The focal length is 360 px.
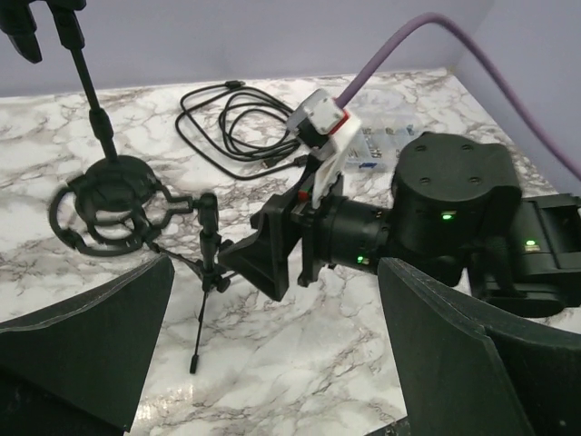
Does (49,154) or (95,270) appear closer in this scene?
(95,270)

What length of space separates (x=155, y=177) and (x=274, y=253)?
0.396 m

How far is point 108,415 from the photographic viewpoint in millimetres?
97

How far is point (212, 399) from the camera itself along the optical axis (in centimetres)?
43.7

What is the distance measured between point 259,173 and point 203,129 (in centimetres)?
15.0

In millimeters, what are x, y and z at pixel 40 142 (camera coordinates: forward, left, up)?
(598, 430, 136)

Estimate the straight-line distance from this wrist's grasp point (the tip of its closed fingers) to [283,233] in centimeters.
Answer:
12.2

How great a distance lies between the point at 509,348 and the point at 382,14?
2.915 feet

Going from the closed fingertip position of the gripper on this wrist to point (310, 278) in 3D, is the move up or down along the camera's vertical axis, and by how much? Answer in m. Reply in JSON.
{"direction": "down", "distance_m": 0.029}

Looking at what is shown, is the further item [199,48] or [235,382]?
[199,48]

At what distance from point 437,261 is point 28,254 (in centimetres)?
52.9

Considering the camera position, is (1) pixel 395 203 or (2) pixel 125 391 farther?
(1) pixel 395 203

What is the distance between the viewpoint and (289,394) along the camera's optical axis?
0.456m

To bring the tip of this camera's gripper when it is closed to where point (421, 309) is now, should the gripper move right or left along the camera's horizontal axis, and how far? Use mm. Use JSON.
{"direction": "right", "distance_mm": 43}

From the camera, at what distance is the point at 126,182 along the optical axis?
0.565 meters

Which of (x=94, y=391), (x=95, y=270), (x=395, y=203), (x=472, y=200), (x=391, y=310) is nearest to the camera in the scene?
(x=94, y=391)

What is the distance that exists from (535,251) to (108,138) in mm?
510

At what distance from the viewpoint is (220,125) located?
0.690m

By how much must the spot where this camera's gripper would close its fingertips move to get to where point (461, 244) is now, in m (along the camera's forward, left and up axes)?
(0.083, -0.117, 0.004)

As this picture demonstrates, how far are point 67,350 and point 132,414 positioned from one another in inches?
1.83

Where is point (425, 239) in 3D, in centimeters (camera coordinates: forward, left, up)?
(22.7, -8.5, -1.1)

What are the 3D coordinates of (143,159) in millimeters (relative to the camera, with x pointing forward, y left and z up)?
(619, 260, 110)

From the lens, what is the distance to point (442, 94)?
0.915 meters

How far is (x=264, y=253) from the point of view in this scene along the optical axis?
0.980 feet

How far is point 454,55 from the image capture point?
0.977 meters

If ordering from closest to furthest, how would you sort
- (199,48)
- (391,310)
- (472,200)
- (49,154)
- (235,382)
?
(391,310) → (472,200) → (235,382) → (49,154) → (199,48)

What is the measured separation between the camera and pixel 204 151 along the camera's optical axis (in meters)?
0.654
